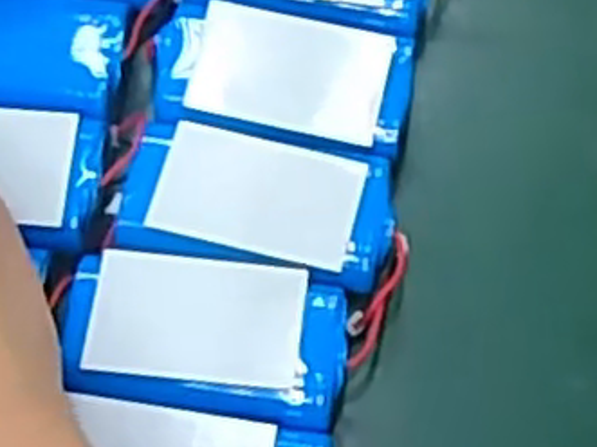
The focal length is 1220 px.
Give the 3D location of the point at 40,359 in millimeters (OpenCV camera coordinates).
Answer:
(-52, 27, 253)

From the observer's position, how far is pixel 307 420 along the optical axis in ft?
0.96

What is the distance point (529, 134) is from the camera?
33.8cm

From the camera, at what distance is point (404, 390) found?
313mm

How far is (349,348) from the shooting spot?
11.69 inches

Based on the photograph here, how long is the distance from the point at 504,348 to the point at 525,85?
3.04 inches

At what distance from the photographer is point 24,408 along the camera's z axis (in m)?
0.24

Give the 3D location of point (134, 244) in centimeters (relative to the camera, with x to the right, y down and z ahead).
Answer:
(-4.0, 0.5, 30.7)

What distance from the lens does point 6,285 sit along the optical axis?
0.863ft

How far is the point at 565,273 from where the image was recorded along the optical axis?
1.064 ft

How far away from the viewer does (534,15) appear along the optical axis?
1.148 feet

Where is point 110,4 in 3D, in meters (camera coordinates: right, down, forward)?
(-0.052, -0.061, 0.338)

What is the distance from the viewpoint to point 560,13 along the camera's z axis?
13.78 inches
